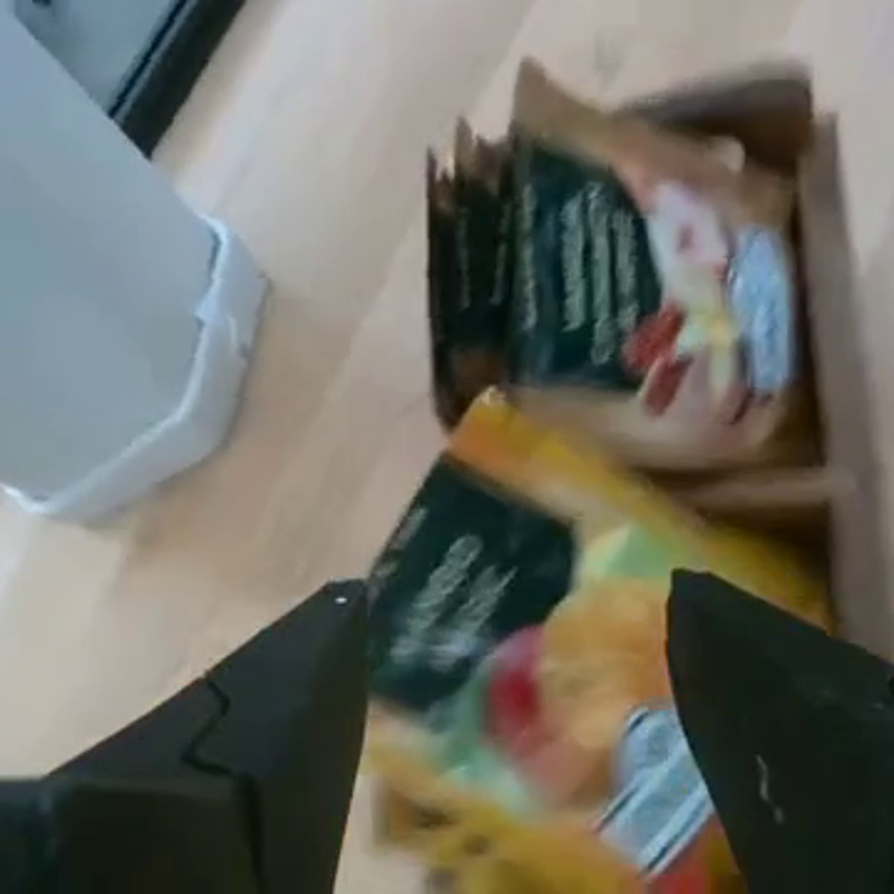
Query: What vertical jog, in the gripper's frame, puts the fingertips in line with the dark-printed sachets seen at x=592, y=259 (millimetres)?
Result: up by 39 mm
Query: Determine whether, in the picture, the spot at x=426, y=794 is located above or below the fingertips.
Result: below
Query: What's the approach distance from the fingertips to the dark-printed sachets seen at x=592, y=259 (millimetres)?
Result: 53 mm
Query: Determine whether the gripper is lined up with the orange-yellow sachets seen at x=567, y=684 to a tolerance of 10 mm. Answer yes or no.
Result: no
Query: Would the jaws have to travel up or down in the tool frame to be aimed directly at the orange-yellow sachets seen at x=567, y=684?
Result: down
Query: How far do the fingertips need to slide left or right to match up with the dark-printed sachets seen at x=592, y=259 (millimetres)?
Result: right by 18 mm
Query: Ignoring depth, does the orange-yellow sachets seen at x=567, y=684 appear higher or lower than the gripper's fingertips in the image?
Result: lower
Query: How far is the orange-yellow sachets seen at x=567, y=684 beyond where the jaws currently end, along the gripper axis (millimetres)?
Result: 13 mm
